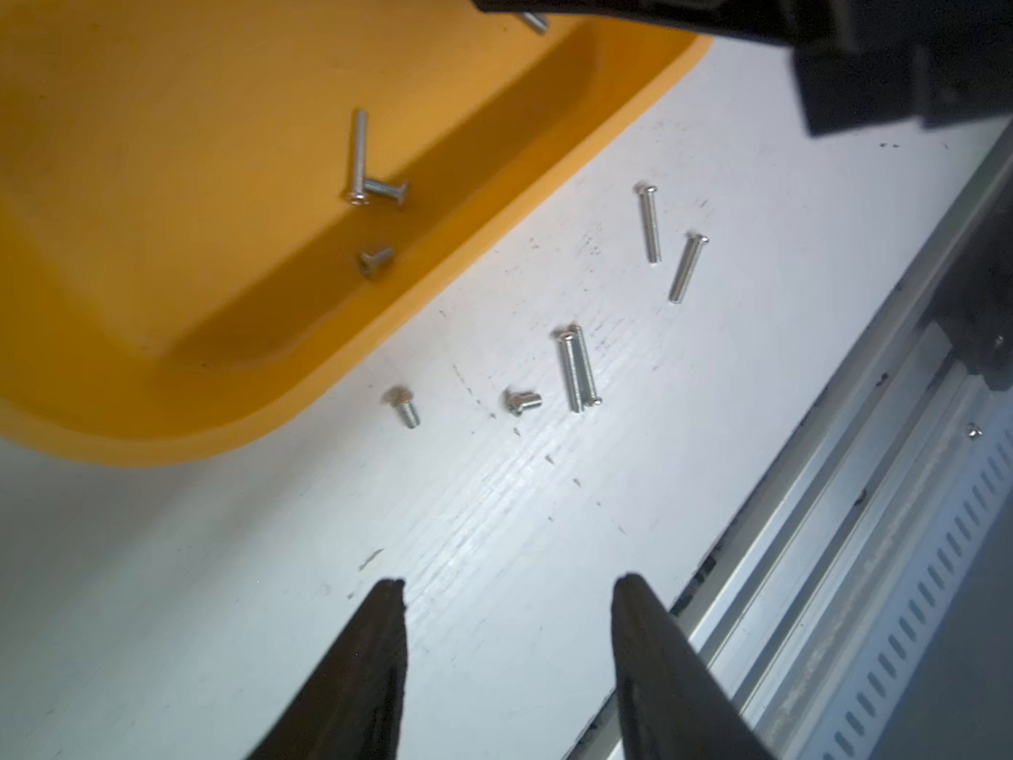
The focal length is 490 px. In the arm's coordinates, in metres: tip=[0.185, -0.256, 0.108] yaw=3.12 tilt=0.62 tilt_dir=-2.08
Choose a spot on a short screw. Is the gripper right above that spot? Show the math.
Short screw: at (399, 396)
Going straight down, the gripper lands at: (433, 478)
Error right in the image ≈ -0.014 m
Error up in the image ≈ 0.031 m
Image right, in the arm's axes = (cos(yaw), sin(yaw)) = (cos(3.12), sin(3.12)) = (-1.000, 0.022)
Image up, in the arm's axes = (-sin(yaw), cos(yaw)) = (-0.022, -1.000)
Move = error right × image right + error up × image up = -0.014 × (-1.000, 0.022) + 0.031 × (-0.022, -1.000) = (0.013, -0.031) m
Goal = tip + move = (0.185, -0.256) + (0.013, -0.031) = (0.198, -0.287) m
Distance to move = √(0.013² + (-0.031)²) = 0.034 m
Lined up (within 0.02 m)? 0.034 ≥ 0.02, so no
